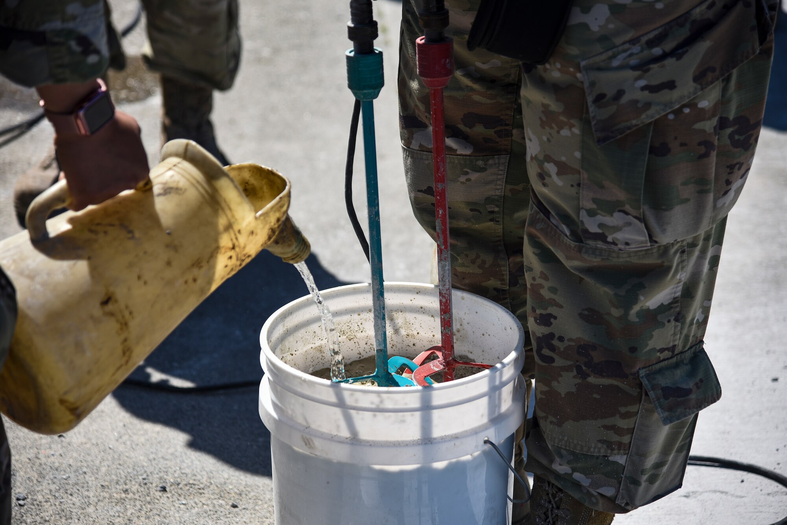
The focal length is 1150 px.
In the real world, how long is the camouflage cargo pocket @ (665,425)? Answer in a sentence.
=> Measured end to end, the camouflage cargo pocket @ (665,425) is approximately 0.21 m.
Compute the norm of the vector from the bucket rim @ (382,391) to the camouflage cargo pocket @ (665,425). Answer in a sentence.
=> The actual distance between the bucket rim @ (382,391) and the camouflage cargo pocket @ (665,425) is close to 0.36 m.
I'd like the real length of the bucket rim @ (382,391), please. Answer in a sentence.
=> The overall length of the bucket rim @ (382,391) works out to 0.29 m.
What's the depth of the camouflage cargo pocket @ (665,425) in this frame? Answer in a sentence.
=> In camera coordinates, the camouflage cargo pocket @ (665,425) has a depth of 1.36 m.
